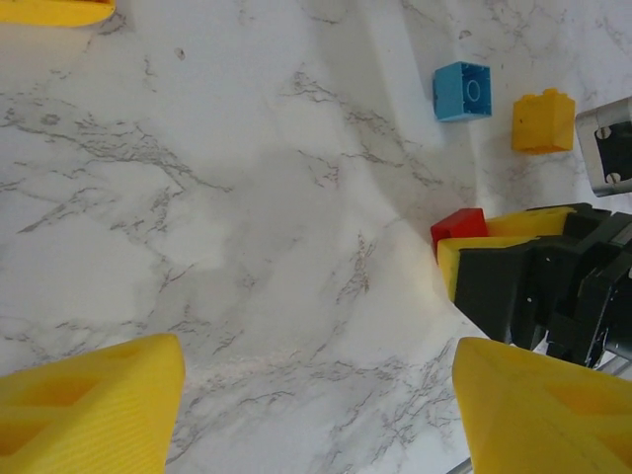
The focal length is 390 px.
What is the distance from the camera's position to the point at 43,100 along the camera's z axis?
0.136 meters

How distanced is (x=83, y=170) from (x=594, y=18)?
0.470 meters

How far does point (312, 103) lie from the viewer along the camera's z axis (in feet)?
0.655

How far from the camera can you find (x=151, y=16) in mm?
155

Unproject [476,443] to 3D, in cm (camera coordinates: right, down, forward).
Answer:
(3.5, 4.5, 8.3)

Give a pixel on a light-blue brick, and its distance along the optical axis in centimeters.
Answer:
[462, 91], 23.8 centimeters

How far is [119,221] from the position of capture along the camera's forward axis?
15.2cm

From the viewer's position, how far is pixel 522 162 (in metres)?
0.315

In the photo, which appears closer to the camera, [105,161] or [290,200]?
[105,161]

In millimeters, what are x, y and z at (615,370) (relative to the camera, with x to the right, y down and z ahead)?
(357, 161, 454)

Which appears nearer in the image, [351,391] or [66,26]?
[66,26]

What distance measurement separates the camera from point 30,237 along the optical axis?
0.136 metres

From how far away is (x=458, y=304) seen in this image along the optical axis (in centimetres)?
22.5

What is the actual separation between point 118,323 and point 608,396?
156 millimetres

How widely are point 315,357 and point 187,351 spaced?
0.229ft

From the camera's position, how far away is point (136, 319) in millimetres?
157

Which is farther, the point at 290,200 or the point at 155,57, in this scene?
the point at 290,200

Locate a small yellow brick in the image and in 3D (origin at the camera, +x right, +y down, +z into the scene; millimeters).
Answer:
(542,120), at (171, -86, 287)

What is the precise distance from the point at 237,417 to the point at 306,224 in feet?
0.326
